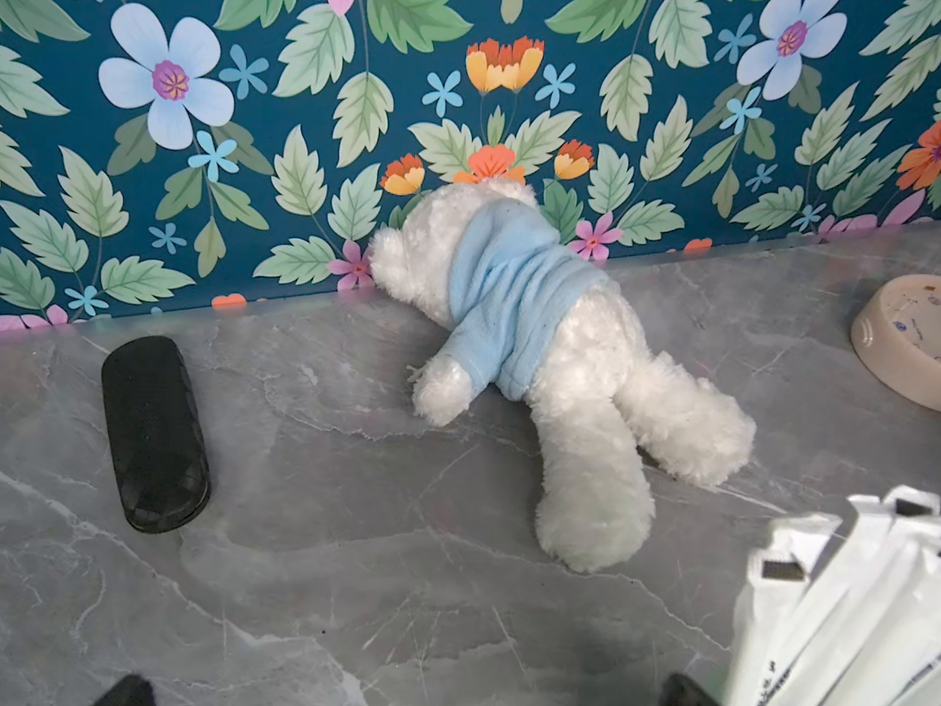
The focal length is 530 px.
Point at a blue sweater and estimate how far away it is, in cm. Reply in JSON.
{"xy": [516, 278], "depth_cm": 37.7}
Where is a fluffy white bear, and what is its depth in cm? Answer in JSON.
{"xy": [611, 397], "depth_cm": 36.6}
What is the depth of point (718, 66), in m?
0.442
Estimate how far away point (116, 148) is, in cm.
39.9
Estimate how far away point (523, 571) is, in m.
0.362
